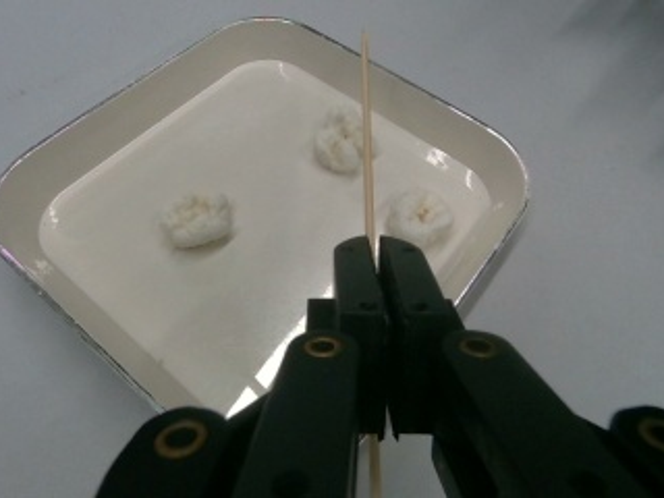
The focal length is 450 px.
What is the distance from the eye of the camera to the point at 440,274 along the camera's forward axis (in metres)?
0.16

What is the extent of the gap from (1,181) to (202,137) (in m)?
0.07

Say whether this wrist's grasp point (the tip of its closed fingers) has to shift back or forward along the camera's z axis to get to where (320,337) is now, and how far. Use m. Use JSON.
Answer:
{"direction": "back", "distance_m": 0.040}

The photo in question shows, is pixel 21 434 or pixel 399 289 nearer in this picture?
pixel 399 289

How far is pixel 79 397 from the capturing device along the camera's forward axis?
0.14 meters

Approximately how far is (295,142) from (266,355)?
9.1cm

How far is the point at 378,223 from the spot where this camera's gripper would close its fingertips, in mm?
61

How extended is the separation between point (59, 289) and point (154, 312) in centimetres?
3.1

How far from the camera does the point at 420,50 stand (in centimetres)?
22.7

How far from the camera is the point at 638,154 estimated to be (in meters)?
0.20

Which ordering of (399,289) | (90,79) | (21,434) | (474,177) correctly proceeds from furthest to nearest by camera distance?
(90,79), (474,177), (21,434), (399,289)

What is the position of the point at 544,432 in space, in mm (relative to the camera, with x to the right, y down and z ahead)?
(25, 22, 54)

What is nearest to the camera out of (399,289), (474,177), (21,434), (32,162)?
(399,289)

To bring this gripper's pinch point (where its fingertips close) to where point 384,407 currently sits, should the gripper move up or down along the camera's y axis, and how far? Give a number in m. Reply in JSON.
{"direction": "down", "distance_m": 0.021}

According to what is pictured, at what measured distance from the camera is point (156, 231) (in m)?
0.17

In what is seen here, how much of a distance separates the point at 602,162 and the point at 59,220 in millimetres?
222

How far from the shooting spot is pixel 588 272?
0.17m

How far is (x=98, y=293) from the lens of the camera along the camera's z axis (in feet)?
0.50

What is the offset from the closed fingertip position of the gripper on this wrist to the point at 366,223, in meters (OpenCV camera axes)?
(0.004, -0.017, 0.053)

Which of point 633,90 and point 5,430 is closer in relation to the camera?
point 5,430

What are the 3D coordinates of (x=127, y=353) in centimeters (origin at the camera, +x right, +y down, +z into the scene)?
(-6.3, 3.2, 13.7)

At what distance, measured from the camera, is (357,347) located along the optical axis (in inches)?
2.78

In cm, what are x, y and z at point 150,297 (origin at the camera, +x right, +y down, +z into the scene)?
(-6.2, 1.7, 15.2)

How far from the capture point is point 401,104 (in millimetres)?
191

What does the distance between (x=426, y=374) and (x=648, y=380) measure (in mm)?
117

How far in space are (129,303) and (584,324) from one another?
15.7cm

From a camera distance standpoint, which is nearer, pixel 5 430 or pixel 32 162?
pixel 5 430
